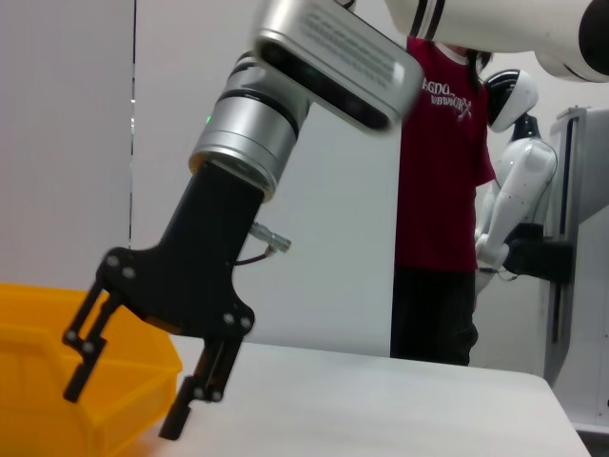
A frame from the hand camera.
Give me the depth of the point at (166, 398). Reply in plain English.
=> Measured from the camera, the point at (166, 398) is 0.499 m away.
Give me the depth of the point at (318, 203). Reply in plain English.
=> Measured from the camera, the point at (318, 203) is 0.830 m away.
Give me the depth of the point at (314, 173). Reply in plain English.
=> Measured from the camera, the point at (314, 173) is 0.829 m away.
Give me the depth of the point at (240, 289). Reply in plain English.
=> Measured from the camera, the point at (240, 289) is 0.861 m away.
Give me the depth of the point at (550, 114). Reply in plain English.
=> Measured from the camera, the point at (550, 114) is 2.341 m away.
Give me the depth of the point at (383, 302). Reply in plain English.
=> Measured from the camera, the point at (383, 302) is 0.820 m away.
